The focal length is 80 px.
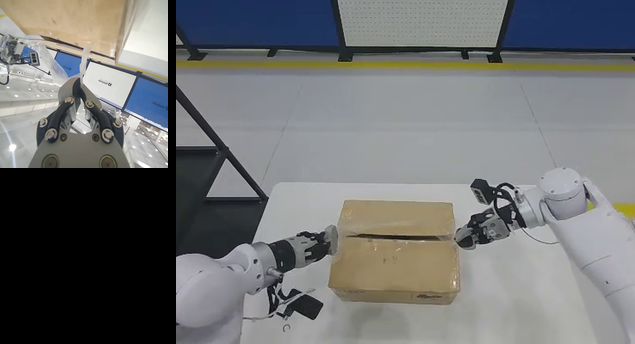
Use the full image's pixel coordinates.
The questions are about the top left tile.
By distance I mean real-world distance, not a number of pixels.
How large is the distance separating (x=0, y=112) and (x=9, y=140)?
5.769ft

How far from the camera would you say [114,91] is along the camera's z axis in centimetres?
217.1

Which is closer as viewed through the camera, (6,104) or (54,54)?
(54,54)

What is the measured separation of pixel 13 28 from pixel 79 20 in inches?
168.53

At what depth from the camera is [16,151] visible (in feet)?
9.986

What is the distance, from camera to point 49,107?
652.8cm

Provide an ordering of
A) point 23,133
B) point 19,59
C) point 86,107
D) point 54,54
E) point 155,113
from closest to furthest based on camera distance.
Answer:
1. point 86,107
2. point 19,59
3. point 155,113
4. point 54,54
5. point 23,133

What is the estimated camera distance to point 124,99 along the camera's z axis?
6.800ft

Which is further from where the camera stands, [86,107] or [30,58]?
[30,58]

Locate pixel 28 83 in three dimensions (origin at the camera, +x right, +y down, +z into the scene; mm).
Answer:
(-4733, -20, 6187)

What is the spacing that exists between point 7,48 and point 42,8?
0.241 m

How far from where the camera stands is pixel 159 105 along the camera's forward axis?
181.7 cm

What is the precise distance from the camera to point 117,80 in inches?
86.33

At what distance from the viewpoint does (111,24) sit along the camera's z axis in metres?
0.094

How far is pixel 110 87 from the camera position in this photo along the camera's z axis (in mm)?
2221

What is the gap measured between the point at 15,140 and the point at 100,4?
223.09 inches

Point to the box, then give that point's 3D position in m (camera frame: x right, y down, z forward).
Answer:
[71, 20], at (-0.020, -0.104, 0.119)

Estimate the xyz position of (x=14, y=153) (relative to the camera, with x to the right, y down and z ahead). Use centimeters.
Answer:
(-314.9, 316.2, 295.1)
